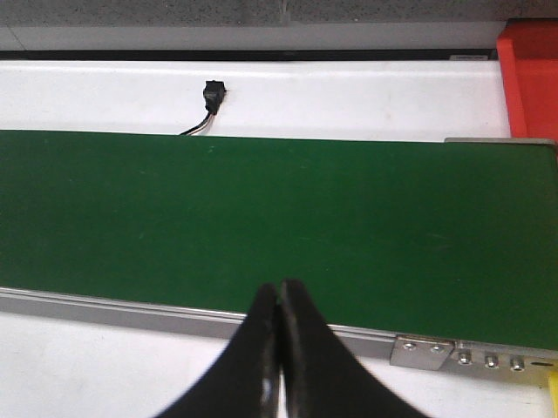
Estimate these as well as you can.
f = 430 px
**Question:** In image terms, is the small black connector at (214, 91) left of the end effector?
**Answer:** Yes

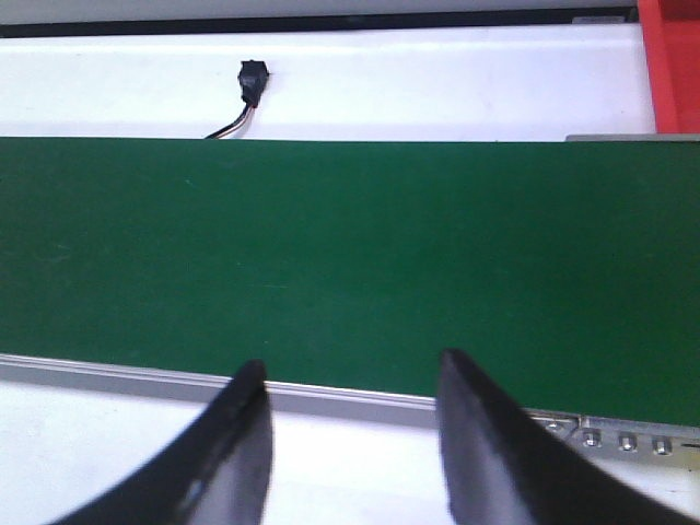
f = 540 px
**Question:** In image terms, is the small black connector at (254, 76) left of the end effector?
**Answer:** Yes

